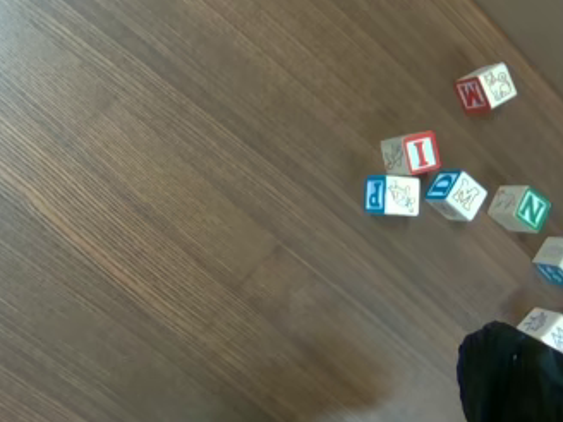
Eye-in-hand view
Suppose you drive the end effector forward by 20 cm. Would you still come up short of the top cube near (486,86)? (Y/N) Y
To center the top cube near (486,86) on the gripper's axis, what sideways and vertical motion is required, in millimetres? The gripper should go 231 mm right and 79 mm down.
